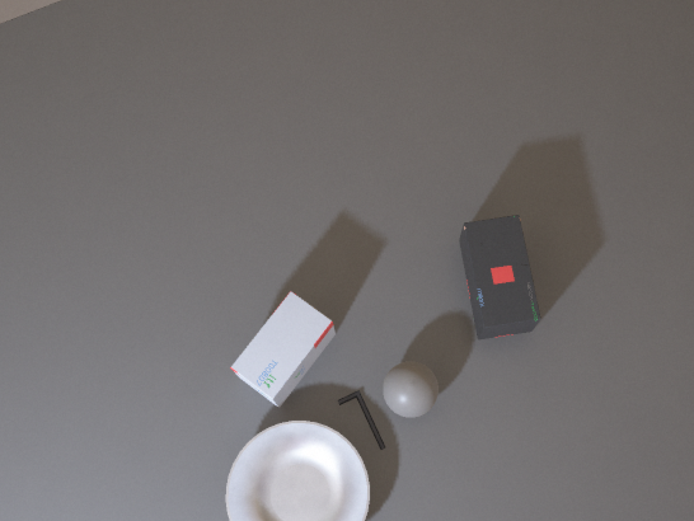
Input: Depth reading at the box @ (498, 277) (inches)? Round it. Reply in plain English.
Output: The photo places the box @ (498, 277) at a depth of 46 inches.
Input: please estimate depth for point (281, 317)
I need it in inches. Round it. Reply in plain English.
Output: Point (281, 317) sits 45 inches from the camera.
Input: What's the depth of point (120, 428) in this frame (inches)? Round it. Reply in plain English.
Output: In this image, the depth of point (120, 428) is roughly 47 inches.
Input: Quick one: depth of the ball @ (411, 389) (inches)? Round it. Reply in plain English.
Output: The ball @ (411, 389) lies at roughly 45 inches from the camera.
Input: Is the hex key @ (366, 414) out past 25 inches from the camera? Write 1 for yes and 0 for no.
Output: 1
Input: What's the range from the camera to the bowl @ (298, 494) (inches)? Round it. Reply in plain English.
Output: The camera is separated from the bowl @ (298, 494) by 46 inches.
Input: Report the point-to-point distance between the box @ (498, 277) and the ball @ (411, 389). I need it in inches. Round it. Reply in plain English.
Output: The distance from the box @ (498, 277) to the ball @ (411, 389) is 7 inches.
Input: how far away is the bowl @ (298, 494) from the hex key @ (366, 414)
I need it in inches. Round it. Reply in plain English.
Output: The Euclidean distance from the hex key @ (366, 414) to the bowl @ (298, 494) measures 5 inches.
